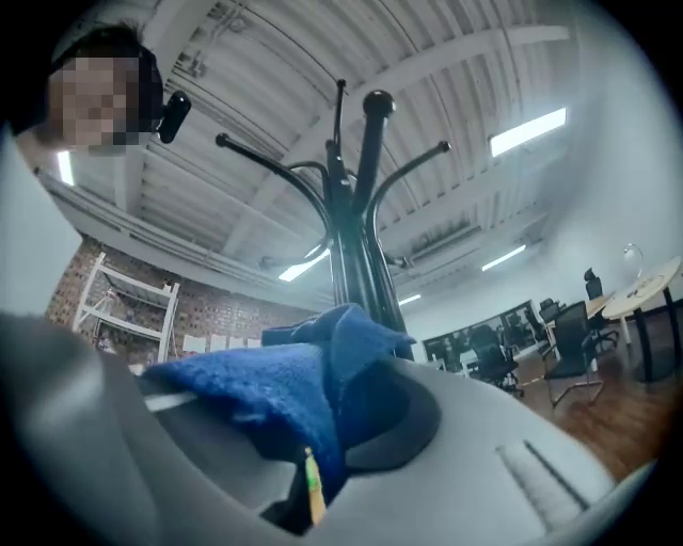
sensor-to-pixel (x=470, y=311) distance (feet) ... 12.7
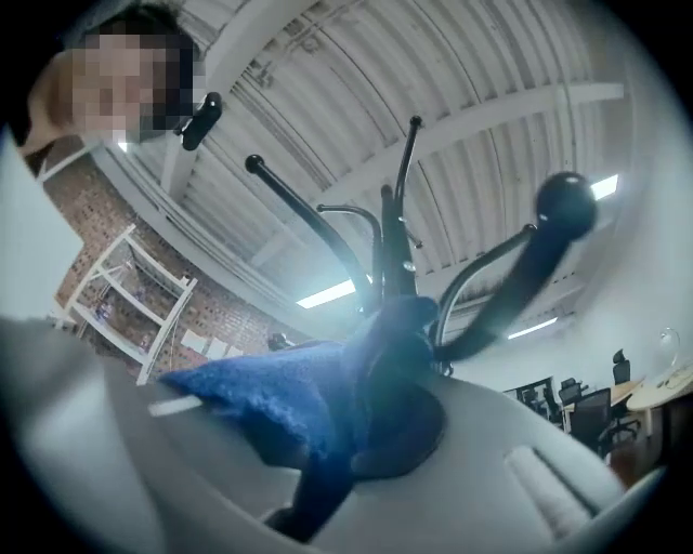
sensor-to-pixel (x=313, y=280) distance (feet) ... 9.0
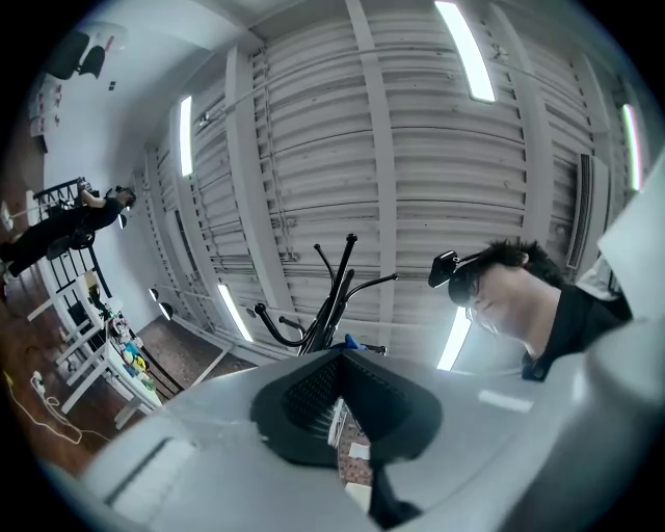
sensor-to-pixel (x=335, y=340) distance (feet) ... 9.1
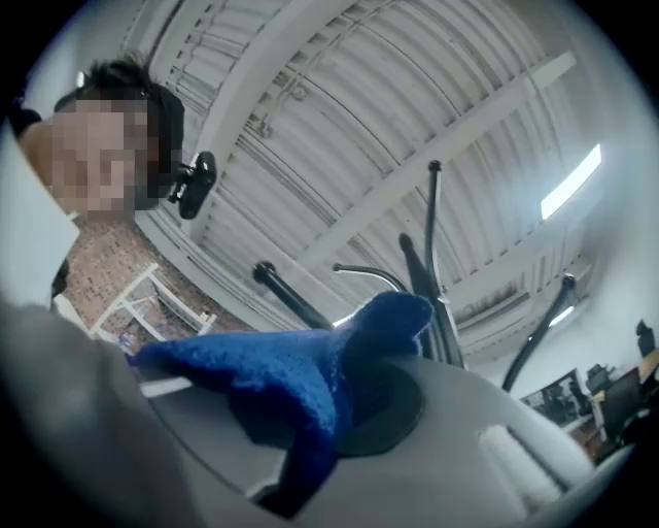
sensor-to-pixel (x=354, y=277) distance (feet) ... 6.9
